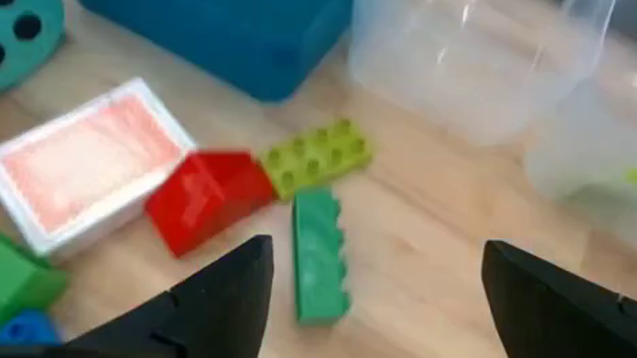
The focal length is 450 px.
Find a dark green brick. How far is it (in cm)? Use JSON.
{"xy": [320, 260], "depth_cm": 21.0}
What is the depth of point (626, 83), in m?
0.344
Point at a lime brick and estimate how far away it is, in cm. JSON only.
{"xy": [315, 155], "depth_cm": 26.2}
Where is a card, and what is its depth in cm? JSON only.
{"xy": [86, 172], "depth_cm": 22.6}
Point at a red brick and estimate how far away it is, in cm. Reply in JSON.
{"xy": [208, 199], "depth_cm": 21.5}
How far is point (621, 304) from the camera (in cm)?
7.2
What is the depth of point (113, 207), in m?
0.220
